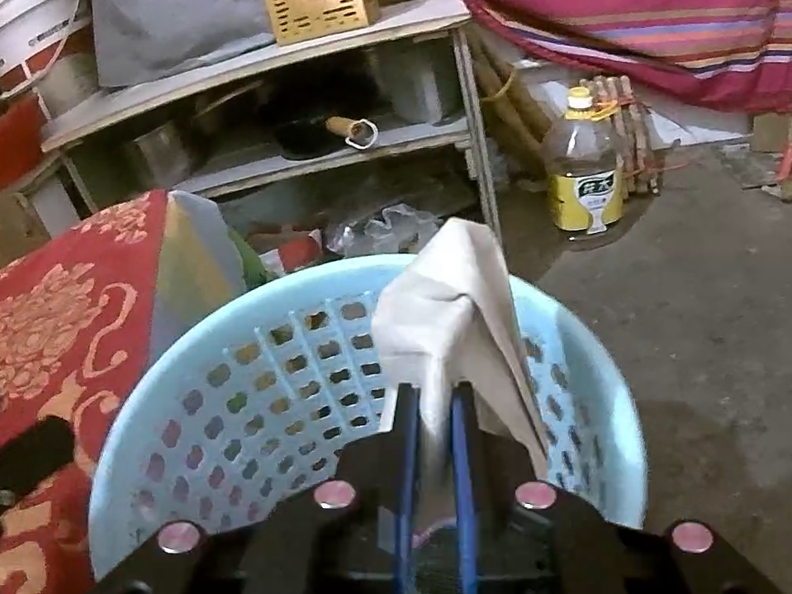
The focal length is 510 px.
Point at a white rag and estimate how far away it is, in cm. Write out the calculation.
Pixel: (445, 320)
Edges: (387, 385), (523, 354)
Size in pixels = √((523 − 387)² + (385 − 354)²) = 139 px
Actual size ≈ 3.6 cm
Distance = focal length × actual size ÷ size in pixels = 510 × 3.6 ÷ 139 = 13.2 cm
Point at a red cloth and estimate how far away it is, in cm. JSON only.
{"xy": [55, 327], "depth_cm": 33.7}
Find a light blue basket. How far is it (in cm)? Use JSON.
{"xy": [244, 413], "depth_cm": 29.0}
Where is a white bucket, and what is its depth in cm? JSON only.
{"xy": [32, 36], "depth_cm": 72.6}
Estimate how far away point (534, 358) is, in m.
0.255
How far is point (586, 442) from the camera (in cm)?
21.5
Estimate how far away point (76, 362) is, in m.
0.292
